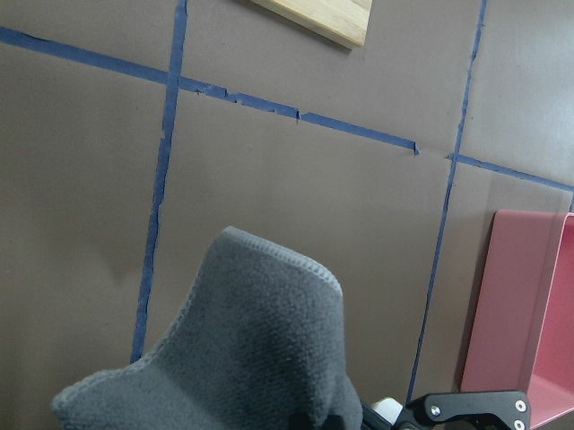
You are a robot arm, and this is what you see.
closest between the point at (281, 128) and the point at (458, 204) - the point at (281, 128)
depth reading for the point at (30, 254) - 30 cm
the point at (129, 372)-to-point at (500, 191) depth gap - 46 cm
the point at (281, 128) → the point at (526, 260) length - 42 cm
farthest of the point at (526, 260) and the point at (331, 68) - the point at (526, 260)
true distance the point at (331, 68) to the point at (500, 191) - 37 cm
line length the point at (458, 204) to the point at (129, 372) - 51 cm
